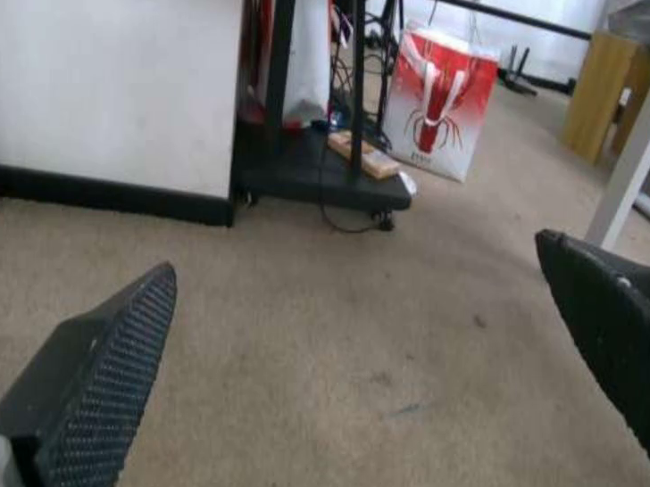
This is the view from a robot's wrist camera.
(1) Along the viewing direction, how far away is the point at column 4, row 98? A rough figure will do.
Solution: 74 cm
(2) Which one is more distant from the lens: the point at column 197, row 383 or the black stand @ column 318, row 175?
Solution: the black stand @ column 318, row 175
